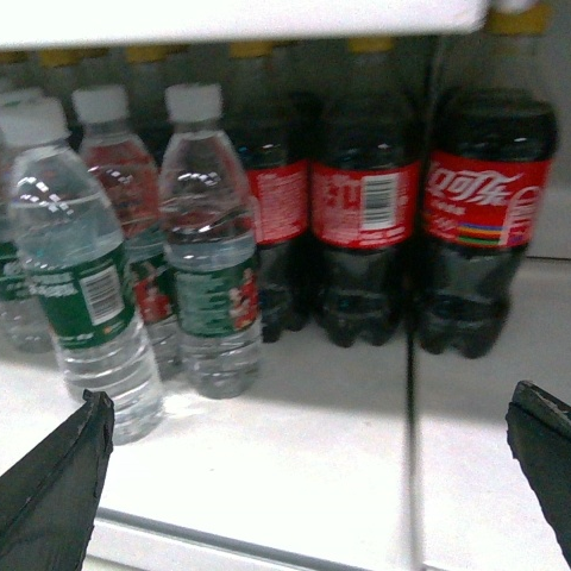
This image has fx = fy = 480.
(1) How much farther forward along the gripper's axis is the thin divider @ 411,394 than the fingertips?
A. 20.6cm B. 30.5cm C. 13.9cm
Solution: A.
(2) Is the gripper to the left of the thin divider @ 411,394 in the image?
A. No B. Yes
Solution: B.
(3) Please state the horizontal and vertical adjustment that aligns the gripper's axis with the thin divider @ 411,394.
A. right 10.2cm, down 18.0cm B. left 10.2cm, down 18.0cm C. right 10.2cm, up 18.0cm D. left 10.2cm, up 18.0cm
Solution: A.
